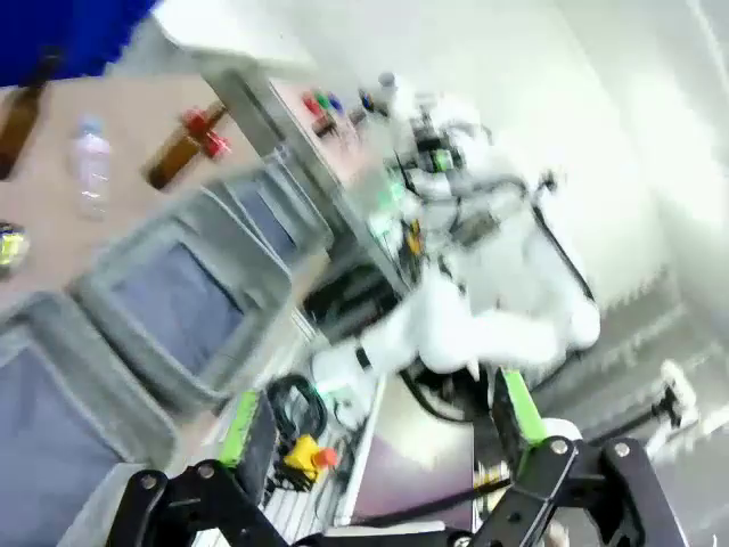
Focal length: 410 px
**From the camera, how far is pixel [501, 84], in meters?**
2.933

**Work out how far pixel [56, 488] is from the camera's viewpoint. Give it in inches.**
11.2

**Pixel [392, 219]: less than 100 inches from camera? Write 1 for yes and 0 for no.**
1

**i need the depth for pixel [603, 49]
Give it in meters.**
2.294

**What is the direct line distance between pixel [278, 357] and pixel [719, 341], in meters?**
3.512

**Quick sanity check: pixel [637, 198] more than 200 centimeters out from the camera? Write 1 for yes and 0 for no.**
1

